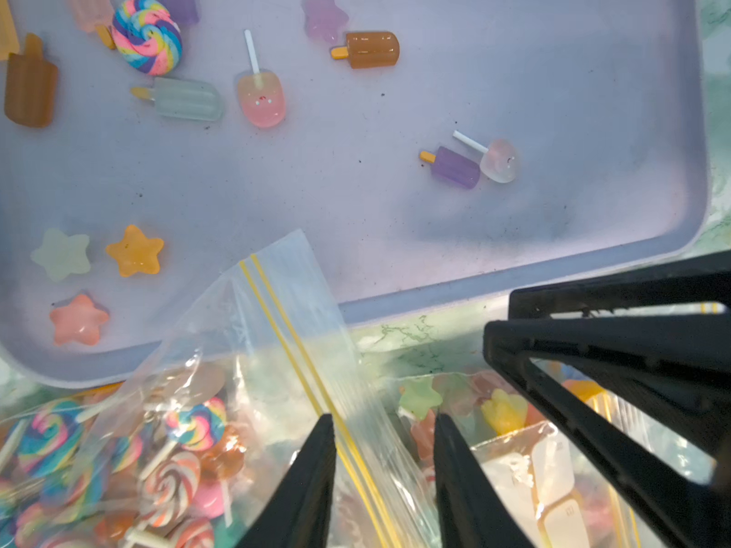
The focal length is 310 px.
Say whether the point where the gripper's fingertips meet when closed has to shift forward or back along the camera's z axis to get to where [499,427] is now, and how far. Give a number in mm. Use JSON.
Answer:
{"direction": "forward", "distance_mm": 51}

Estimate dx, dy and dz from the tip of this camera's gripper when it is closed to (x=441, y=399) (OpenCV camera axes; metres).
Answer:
(0.035, 0.014, 0.060)

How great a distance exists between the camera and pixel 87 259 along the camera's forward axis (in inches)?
5.72

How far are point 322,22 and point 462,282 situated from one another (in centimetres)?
14.6

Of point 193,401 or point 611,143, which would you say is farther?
point 611,143

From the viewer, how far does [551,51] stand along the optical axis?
16.6cm

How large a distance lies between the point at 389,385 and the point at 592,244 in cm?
14.7

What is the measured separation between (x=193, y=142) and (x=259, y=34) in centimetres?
5.8

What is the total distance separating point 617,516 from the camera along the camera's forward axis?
14.1 centimetres

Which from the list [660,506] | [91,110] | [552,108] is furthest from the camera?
[552,108]

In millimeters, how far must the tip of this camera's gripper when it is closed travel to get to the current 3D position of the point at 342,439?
23

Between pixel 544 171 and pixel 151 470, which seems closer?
pixel 151 470

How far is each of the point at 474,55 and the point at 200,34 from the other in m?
0.138

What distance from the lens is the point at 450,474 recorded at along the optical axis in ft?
0.231

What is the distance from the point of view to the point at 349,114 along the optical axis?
0.506 ft

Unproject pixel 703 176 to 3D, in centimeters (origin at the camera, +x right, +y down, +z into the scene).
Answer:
(21.6, -5.8, 18.3)

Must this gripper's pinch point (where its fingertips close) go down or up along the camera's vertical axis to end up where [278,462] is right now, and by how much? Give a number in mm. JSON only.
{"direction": "down", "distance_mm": 46}

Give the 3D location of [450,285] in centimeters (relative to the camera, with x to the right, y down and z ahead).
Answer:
(4.9, 0.6, 17.1)

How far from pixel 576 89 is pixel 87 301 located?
277 mm

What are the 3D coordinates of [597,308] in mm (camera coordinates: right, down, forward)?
(79, 11, 101)

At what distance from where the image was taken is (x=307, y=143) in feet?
0.502

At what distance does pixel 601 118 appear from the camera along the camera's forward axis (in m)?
0.175

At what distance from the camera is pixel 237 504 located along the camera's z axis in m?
0.159

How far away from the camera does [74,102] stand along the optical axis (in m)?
0.137

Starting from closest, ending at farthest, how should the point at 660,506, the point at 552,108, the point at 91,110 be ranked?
the point at 660,506 < the point at 91,110 < the point at 552,108

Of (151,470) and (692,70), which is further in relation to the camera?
(692,70)

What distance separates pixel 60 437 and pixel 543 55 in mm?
290
